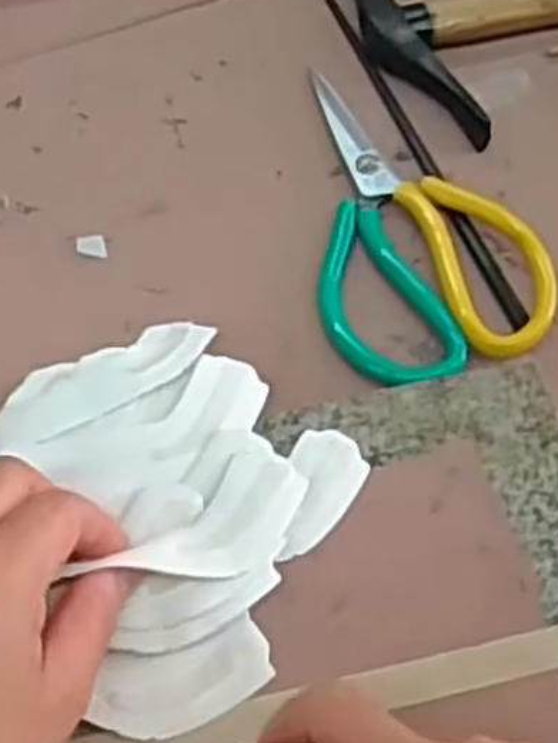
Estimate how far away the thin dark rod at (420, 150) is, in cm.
52.6
